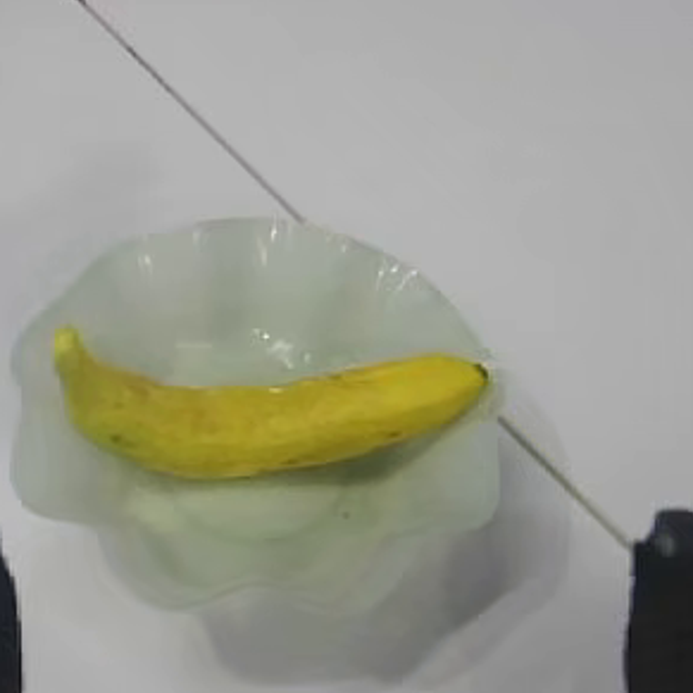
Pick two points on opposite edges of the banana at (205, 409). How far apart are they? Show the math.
Physical span ≈ 16.1 cm
Opposite edges: (65, 400), (443, 426)
Span in pixels = √((443 - 65)² + (426 - 400)²) = 379 px
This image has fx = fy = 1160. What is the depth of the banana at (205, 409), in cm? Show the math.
Depth = focal length · physical span / span in pixels = 1160 · 16.1 / 379 = 49.3 cm
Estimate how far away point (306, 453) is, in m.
0.489
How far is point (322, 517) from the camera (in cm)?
50.8
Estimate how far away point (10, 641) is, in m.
0.114
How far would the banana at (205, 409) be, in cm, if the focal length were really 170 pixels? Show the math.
Depth = focal length · physical span / span in pixels = 170 · 16.1 / 379 = 7.2 cm
